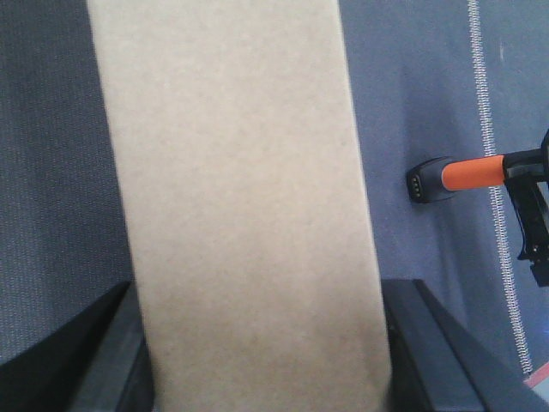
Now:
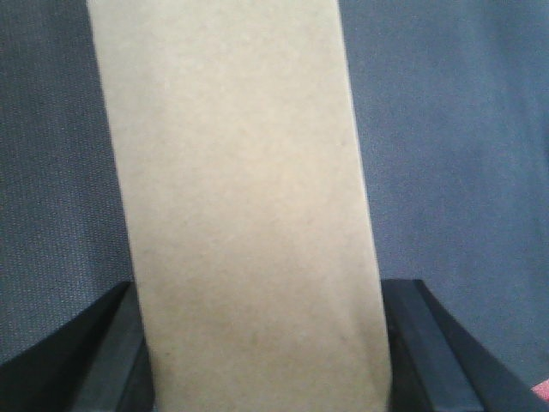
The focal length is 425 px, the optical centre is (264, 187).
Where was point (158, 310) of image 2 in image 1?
moved
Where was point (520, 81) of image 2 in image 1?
[441, 140]
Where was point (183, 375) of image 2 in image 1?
moved
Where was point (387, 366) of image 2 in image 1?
moved
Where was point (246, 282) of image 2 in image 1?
moved
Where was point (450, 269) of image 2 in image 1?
hidden
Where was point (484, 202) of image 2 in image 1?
[408, 250]
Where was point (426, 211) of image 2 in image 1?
hidden
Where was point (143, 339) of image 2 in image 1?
on the gripper
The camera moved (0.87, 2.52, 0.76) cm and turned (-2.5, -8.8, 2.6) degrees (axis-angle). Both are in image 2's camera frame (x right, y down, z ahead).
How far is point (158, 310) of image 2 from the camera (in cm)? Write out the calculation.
In image 1: it moved, so can't triangulate
Depth: about 8.1 cm
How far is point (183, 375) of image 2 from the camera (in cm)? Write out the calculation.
In image 1: it moved, so can't triangulate
Depth: about 8.0 cm
